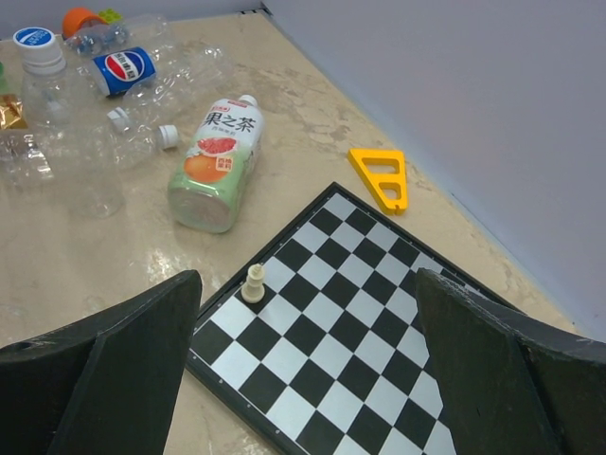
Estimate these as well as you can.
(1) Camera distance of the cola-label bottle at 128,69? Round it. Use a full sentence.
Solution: From where the picture was taken, the cola-label bottle at 128,69 is about 22 inches away.
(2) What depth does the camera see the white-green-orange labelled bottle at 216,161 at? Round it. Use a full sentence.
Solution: Relative to the camera, the white-green-orange labelled bottle at 216,161 sits at a depth of 17 inches.
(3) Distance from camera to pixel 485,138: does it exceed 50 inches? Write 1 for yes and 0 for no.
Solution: 0
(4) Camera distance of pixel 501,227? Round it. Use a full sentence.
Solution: Pixel 501,227 has a depth from the camera of 23 inches.
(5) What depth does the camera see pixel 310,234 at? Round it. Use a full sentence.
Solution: The range from the camera to pixel 310,234 is 19 inches.
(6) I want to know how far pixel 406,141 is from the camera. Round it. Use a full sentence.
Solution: From where the picture was taken, pixel 406,141 is about 26 inches away.
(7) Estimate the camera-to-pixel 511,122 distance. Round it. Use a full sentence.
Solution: The camera is separated from pixel 511,122 by 20 inches.
